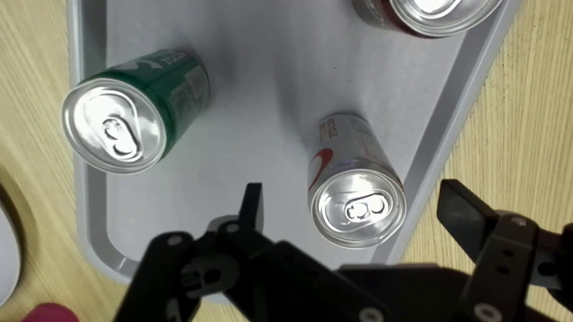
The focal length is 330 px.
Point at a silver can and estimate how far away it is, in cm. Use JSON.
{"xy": [357, 199], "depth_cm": 18.4}
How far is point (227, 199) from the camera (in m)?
0.309
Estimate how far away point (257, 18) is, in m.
0.243
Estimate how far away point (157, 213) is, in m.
0.317
